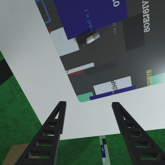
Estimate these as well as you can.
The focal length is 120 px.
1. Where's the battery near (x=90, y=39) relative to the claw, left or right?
Right
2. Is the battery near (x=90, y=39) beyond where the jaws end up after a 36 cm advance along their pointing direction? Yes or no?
No
